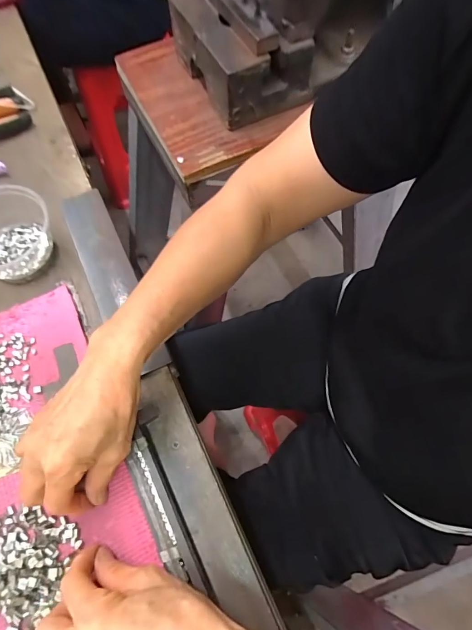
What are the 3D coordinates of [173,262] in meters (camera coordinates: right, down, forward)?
(-0.055, -0.041, 0.305)

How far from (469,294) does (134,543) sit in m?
0.30

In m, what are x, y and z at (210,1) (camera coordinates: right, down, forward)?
(-0.039, -0.431, 0.541)

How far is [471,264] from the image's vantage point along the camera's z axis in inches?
8.39

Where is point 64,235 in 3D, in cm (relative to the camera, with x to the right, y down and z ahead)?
(-20.1, -8.7, 41.6)

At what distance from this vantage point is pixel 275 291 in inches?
46.92

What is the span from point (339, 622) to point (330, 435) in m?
0.45

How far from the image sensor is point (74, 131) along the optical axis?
1.22 m

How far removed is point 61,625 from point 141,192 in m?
0.83

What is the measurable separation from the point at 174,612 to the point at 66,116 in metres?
1.36

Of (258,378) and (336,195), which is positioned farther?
(258,378)

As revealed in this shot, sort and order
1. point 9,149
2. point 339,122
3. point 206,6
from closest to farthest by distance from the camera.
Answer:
point 339,122 → point 9,149 → point 206,6

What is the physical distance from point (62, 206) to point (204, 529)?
388 millimetres

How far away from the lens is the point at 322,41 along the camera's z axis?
1.909 ft

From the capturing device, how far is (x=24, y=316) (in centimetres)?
35.9

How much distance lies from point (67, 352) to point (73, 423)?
127 mm

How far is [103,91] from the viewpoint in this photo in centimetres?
109.4

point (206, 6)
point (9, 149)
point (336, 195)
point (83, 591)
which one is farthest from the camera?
point (206, 6)

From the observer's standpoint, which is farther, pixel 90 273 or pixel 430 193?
pixel 90 273

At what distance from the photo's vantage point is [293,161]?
30.6cm

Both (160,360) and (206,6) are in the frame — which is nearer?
(160,360)

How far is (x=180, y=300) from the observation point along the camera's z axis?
0.29 m

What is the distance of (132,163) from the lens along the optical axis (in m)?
0.82
